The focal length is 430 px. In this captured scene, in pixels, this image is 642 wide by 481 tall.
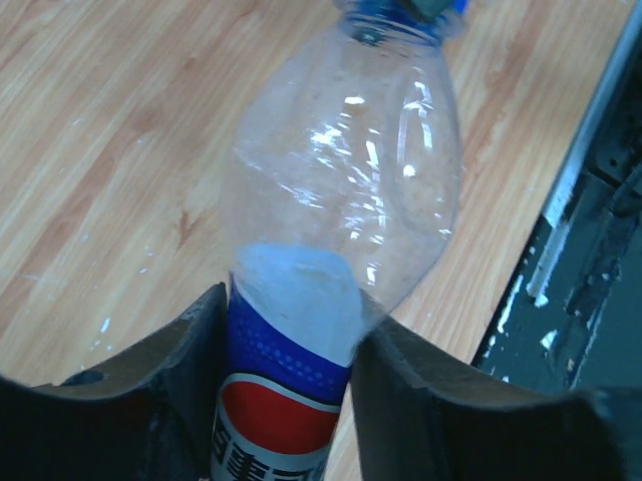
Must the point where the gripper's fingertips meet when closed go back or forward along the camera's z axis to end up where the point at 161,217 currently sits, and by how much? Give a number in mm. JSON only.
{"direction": "forward", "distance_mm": 114}

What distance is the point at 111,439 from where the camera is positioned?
51 millimetres

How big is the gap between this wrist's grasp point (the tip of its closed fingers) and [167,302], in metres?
0.135

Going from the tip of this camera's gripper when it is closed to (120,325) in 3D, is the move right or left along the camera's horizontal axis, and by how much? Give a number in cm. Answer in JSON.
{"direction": "left", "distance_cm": 10.7}

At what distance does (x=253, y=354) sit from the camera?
10.6 cm

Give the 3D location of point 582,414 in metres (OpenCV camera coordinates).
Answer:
(0.022, 0.015, 0.038)

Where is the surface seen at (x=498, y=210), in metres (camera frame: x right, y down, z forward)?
(0.123, -0.021, 0.311)

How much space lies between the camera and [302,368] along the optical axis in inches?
4.09

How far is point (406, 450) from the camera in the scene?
0.246 feet

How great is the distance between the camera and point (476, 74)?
32.6 cm

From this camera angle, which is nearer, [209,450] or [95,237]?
[209,450]

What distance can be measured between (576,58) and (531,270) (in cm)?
17.4

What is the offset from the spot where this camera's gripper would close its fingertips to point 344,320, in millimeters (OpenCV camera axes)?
(17, 1, -41)

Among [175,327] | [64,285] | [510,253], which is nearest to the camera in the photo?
[175,327]

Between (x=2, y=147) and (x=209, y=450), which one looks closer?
(x=209, y=450)

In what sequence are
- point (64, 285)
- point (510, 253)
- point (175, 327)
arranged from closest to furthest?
point (175, 327), point (64, 285), point (510, 253)

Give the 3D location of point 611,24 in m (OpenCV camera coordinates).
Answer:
(0.230, -0.172, 0.360)

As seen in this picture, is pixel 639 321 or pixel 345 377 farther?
pixel 639 321

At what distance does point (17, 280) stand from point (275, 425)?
0.702ft

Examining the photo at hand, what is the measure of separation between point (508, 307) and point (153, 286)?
0.232 metres

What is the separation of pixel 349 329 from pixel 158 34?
0.859 ft

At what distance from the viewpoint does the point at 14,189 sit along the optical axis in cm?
24.7

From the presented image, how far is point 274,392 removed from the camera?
0.105 meters

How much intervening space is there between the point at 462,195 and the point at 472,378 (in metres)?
0.246

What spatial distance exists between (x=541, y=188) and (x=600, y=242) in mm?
57

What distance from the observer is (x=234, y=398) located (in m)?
0.110

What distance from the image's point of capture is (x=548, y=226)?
12.52 inches
